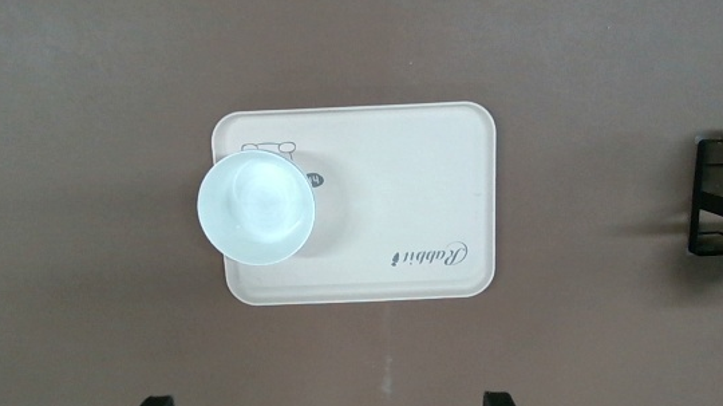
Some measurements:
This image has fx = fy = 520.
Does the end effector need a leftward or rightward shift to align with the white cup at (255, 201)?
Left.

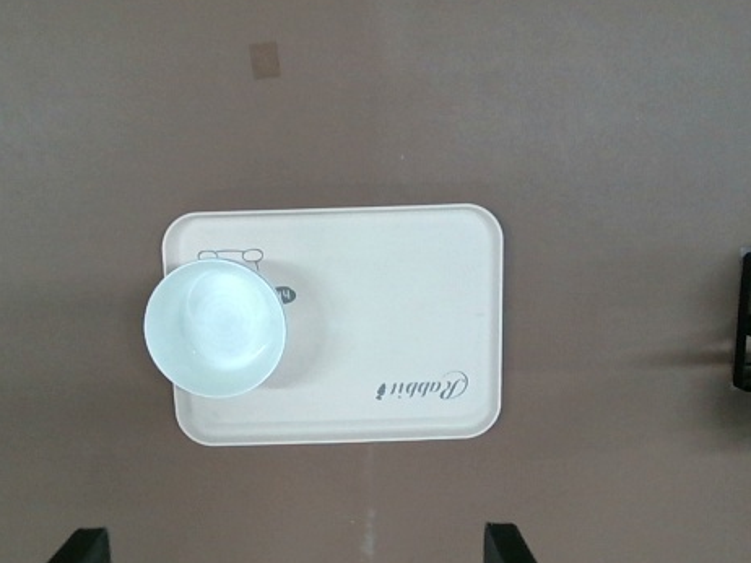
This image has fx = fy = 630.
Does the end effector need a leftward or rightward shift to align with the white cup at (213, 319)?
Left.

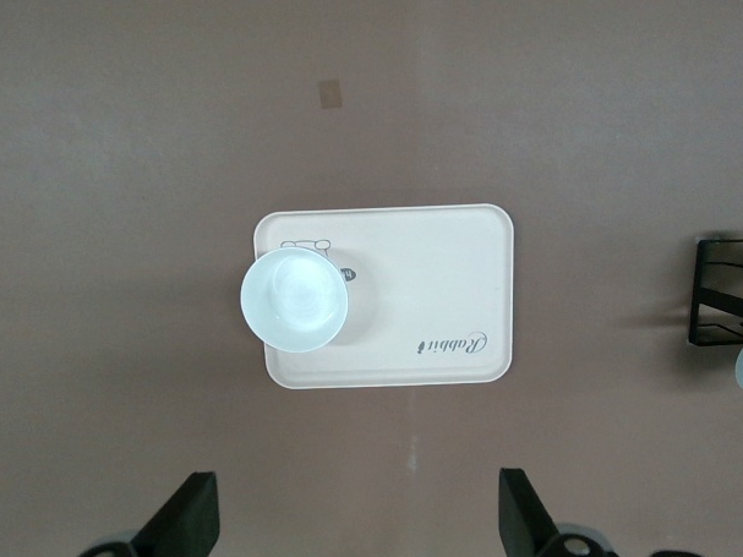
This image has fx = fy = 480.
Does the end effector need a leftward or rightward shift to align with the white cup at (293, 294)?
Left.

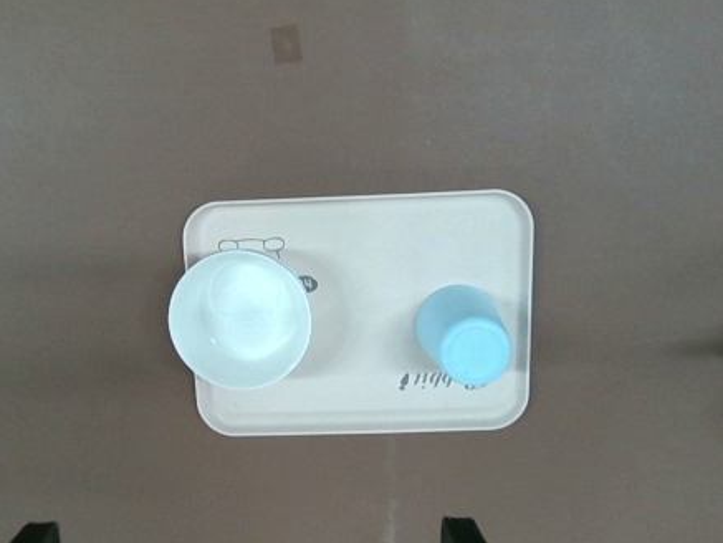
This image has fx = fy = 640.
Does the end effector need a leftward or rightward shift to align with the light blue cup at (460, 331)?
Right.

